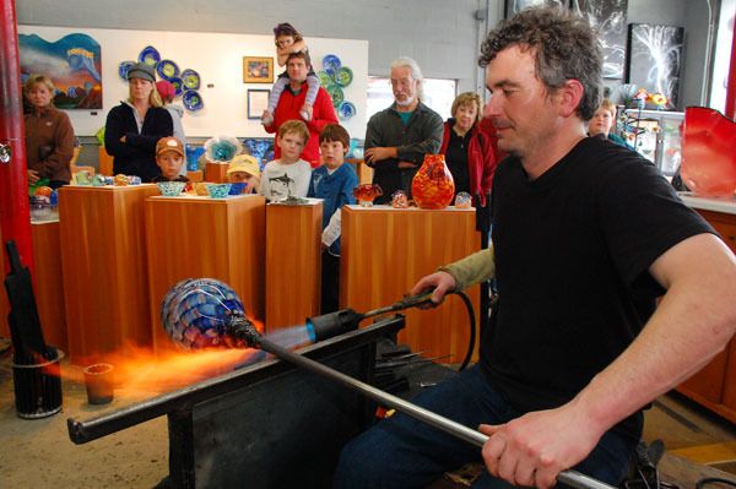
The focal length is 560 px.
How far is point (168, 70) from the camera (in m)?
7.541
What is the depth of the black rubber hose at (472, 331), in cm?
211.5
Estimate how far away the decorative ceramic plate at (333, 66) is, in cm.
782.0
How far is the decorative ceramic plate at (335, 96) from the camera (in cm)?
783.6
